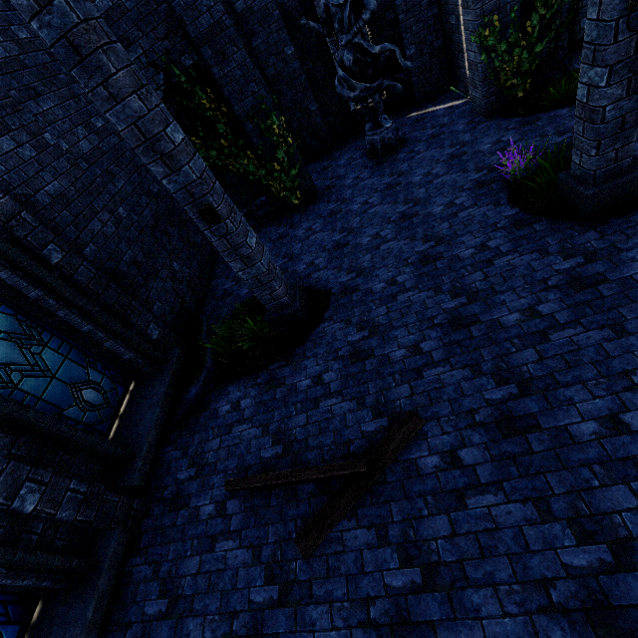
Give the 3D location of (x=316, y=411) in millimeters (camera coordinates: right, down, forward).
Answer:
(-35, 1306, 4520)

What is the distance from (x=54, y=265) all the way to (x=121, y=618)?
4.78 meters

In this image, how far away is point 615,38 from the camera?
3.20 meters

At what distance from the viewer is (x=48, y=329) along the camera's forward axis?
4.77 meters

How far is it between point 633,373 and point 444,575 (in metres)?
2.69

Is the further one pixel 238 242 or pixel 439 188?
pixel 439 188

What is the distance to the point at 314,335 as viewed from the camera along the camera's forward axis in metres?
5.51

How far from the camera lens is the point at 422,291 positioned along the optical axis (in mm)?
5070

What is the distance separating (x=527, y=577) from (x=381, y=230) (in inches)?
222

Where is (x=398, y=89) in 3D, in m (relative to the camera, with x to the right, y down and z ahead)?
(2.00, -5.80, 8.05)

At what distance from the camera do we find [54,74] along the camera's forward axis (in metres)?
6.04

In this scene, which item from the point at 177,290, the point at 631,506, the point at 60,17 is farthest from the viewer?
the point at 177,290

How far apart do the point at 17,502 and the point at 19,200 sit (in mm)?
4039

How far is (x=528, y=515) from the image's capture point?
9.34ft

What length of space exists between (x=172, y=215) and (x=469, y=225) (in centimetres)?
680

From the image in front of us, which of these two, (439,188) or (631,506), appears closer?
(631,506)

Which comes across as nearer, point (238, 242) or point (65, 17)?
point (65, 17)

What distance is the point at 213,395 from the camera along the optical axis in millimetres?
5668

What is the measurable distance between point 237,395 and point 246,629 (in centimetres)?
293

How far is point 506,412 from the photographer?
3.45m

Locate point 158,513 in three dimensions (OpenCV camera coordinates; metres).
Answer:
(-2.32, 2.81, 4.59)

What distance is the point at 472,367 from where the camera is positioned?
3934mm

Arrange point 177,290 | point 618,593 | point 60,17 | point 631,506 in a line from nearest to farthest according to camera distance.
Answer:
point 618,593, point 631,506, point 60,17, point 177,290
